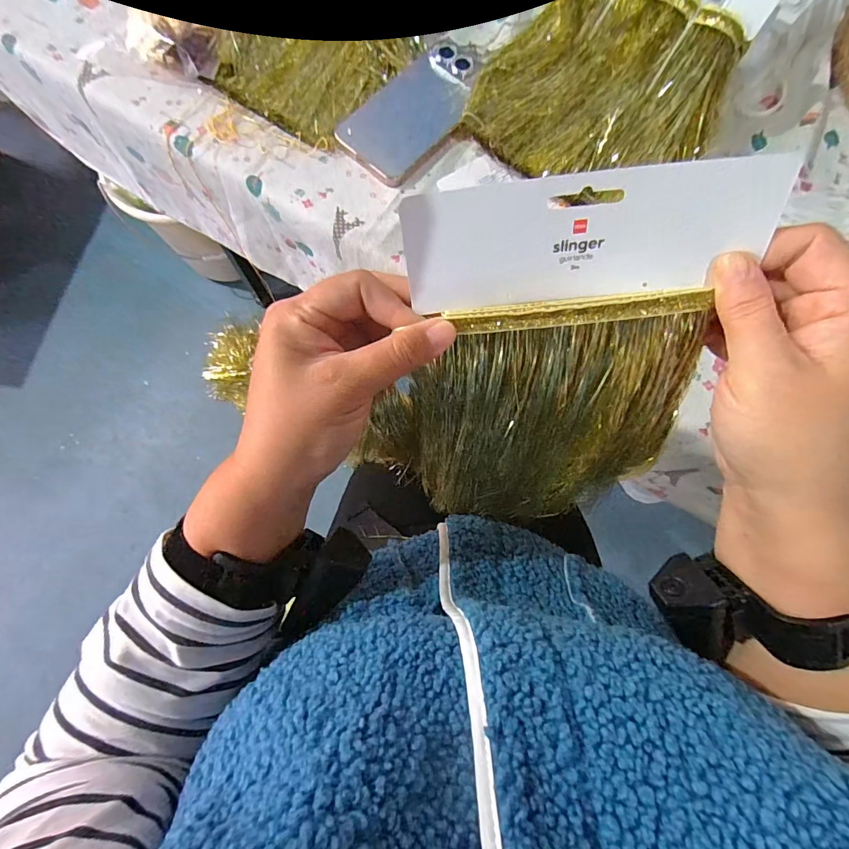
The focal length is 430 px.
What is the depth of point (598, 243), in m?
0.189
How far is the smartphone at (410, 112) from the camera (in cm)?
38.3
